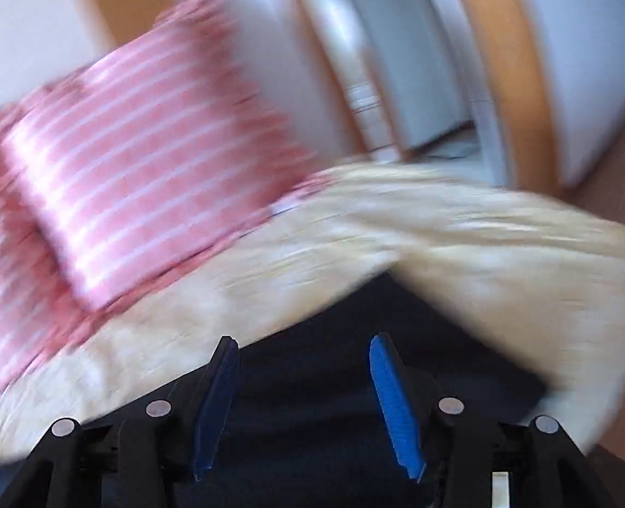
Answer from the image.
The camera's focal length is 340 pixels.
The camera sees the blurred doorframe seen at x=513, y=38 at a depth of 97.2 centimetres.
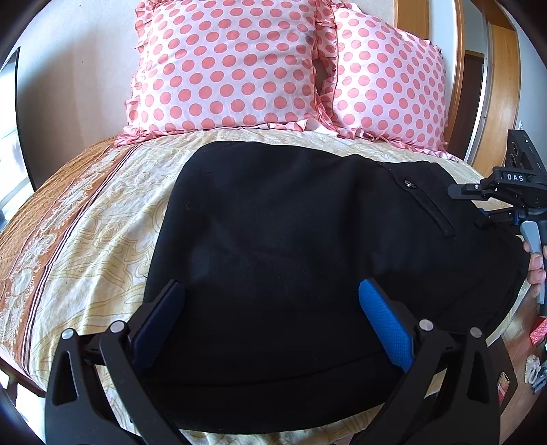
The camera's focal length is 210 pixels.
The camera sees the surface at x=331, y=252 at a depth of 12.1 centimetres.
